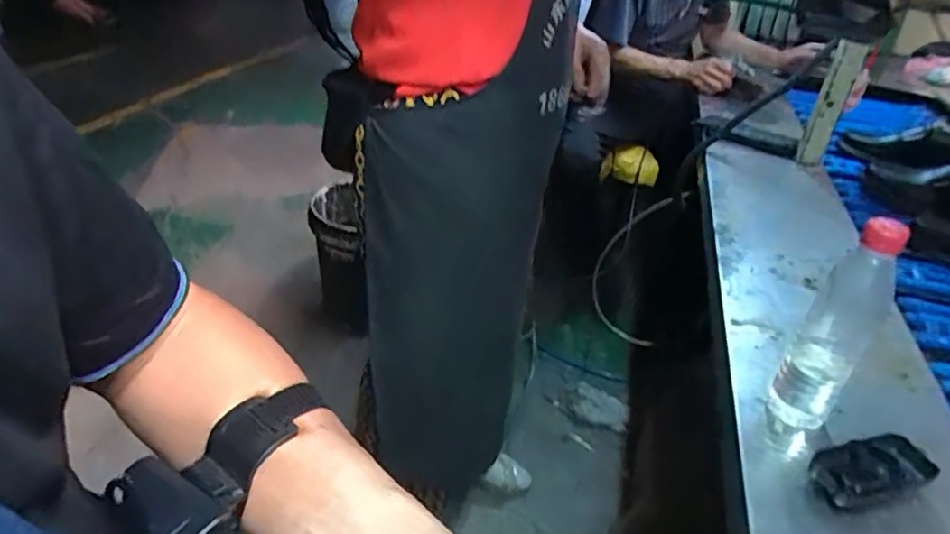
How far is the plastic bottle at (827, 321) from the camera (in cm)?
57.6
